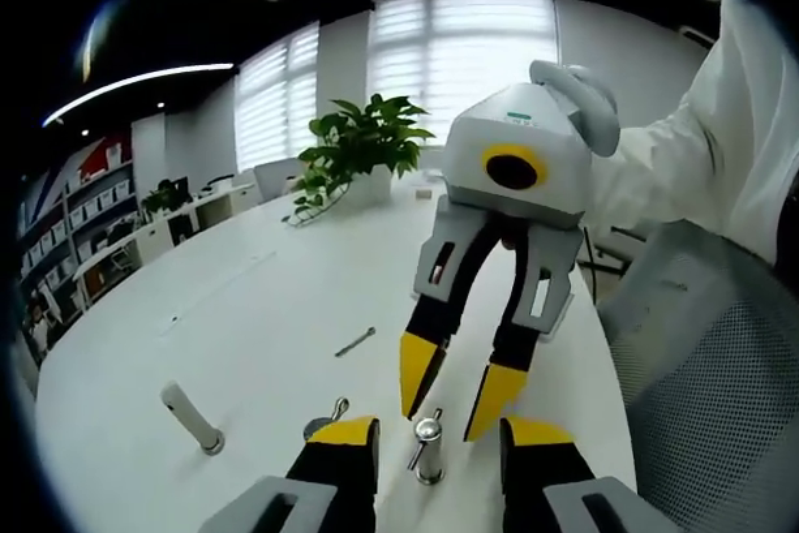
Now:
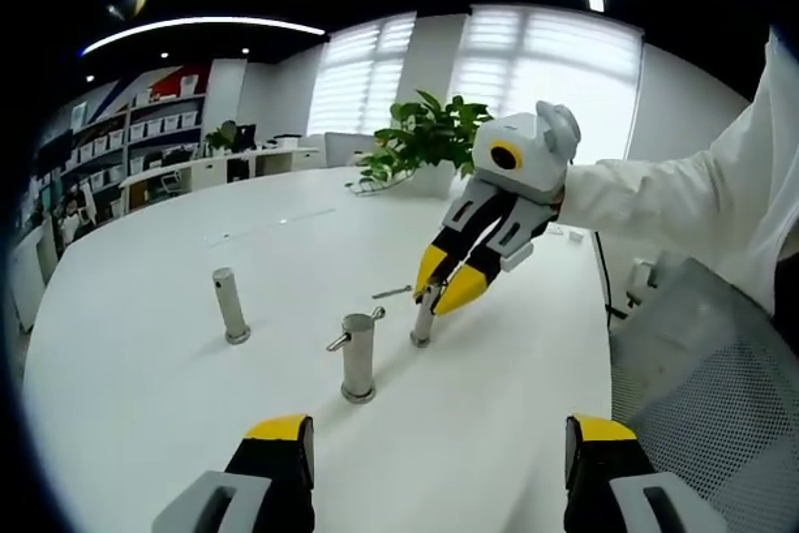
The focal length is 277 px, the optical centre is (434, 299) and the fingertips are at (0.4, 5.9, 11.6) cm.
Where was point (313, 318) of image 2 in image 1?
[285, 398]
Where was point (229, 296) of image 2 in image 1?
[187, 411]
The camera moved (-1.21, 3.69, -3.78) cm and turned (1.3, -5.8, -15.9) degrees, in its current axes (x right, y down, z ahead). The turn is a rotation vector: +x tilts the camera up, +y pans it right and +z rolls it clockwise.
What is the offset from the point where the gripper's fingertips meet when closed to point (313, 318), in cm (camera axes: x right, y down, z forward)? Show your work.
Same point in image 1: (285, 398)
Lens distortion: too large to triangulate
Estimated depth ≈ 25.0 cm
Right of the camera ≈ -11.7 cm
Down from the camera ≈ 1.8 cm
Offset = (right, down, depth) - fingertips = (-11.7, 1.8, 25.0) - (0.4, 5.9, 11.6) = (-12.1, -4.1, 13.4) cm
Between the fingers? no
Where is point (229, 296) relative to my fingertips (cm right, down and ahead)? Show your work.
Same point in image 1: (187, 411)
Lens distortion: too large to triangulate
Estimated depth ≈ 17.9 cm
Right of the camera ≈ -16.6 cm
Down from the camera ≈ -0.3 cm
Offset = (right, down, depth) - fingertips = (-16.6, -0.3, 17.9) - (0.4, 5.9, 11.6) = (-17.0, -6.2, 6.3) cm
Between the fingers? no
